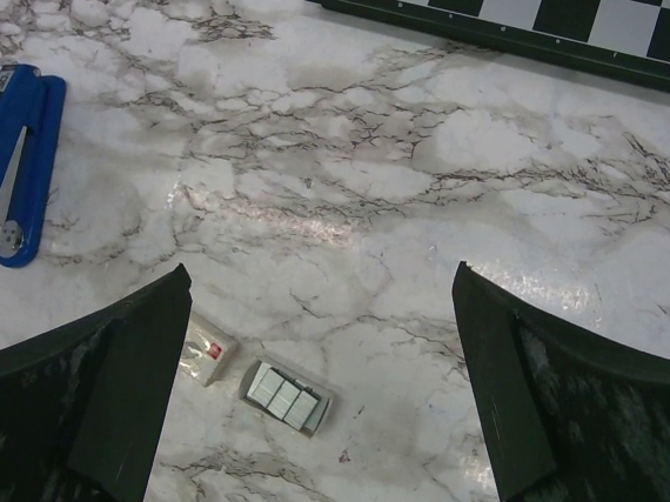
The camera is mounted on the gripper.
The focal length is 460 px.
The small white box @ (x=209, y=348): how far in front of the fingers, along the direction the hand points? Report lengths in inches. 2.0
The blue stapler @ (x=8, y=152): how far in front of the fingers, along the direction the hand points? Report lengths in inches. 6.7
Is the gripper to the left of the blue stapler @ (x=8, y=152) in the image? No.
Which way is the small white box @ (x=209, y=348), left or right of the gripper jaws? left
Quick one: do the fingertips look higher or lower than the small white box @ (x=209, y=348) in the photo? Higher.
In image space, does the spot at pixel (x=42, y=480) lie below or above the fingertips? Below.
